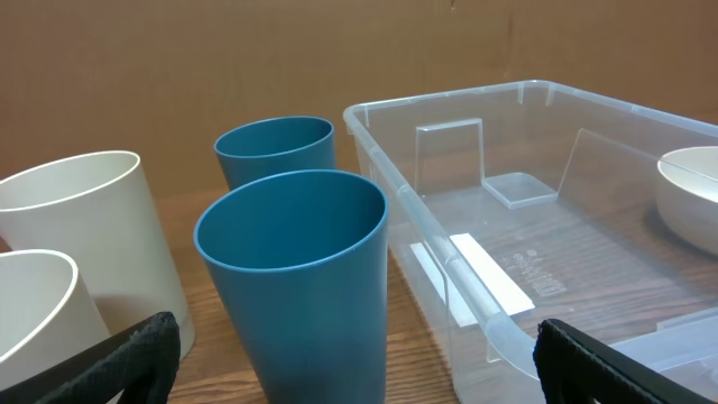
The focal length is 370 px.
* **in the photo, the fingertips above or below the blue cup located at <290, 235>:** below
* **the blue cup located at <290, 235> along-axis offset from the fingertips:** 0.119 m
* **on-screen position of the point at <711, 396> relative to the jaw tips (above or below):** below
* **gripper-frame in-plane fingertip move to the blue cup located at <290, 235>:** 0.043 m to the left, 0.043 m down
